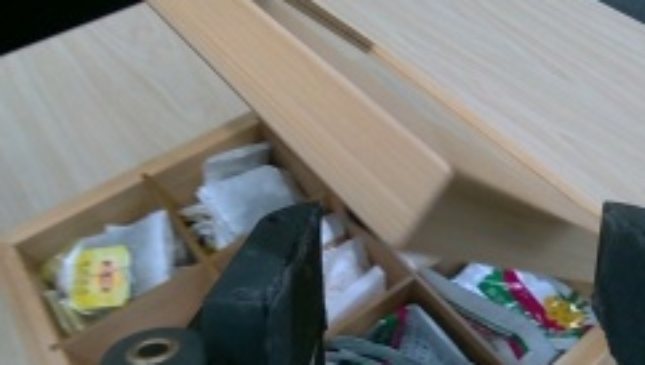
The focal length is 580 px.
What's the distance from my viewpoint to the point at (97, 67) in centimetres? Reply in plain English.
From the lens, the point at (97, 67) is about 52.3 cm away.
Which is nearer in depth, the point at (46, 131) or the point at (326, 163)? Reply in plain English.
Looking at the point at (46, 131) and the point at (326, 163), the camera sits closer to the point at (326, 163).
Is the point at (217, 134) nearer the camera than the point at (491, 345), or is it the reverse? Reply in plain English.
Between the point at (491, 345) and the point at (217, 134), the nearer to the camera turns out to be the point at (491, 345).
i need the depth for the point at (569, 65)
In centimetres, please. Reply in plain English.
Along the camera's viewing axis, the point at (569, 65) is 46.1 cm out.
